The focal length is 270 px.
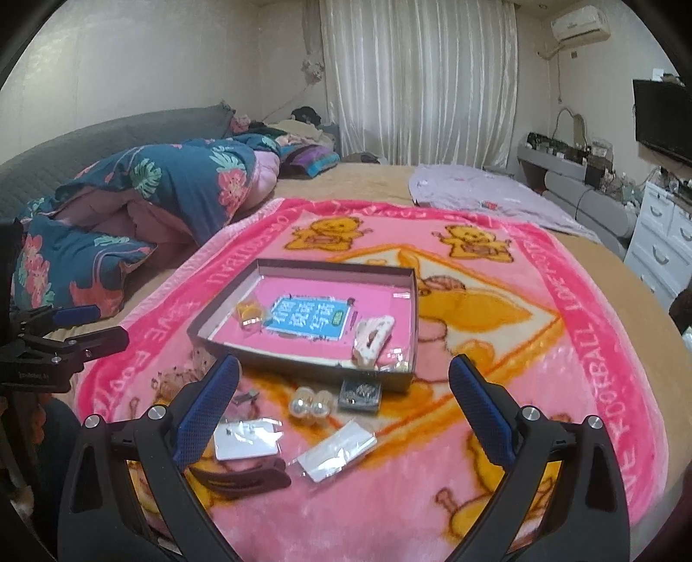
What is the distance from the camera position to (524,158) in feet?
6.87

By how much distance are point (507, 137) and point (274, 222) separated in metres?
2.79

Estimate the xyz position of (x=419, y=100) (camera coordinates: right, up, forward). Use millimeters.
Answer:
(774, 1864, 2137)

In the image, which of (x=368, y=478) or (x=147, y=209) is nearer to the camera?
(x=368, y=478)

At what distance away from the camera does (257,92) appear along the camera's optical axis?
2.27 meters

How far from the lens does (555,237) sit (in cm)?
64.0

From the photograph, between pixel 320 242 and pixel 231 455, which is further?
pixel 320 242

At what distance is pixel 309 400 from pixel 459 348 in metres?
0.21

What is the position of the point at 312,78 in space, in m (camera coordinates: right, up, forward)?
(-0.337, 2.217, 2.216)

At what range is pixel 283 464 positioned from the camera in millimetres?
201

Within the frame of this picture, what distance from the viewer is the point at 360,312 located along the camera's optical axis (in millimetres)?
405

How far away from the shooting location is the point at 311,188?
1.15 metres

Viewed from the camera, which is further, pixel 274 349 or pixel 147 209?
pixel 147 209

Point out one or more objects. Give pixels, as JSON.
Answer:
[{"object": "small glinting clear packet", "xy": [399, 365]}]

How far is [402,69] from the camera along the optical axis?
197.8 centimetres

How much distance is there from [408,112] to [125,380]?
9.532 ft

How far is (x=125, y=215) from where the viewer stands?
549 mm

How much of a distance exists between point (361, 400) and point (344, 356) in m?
0.08
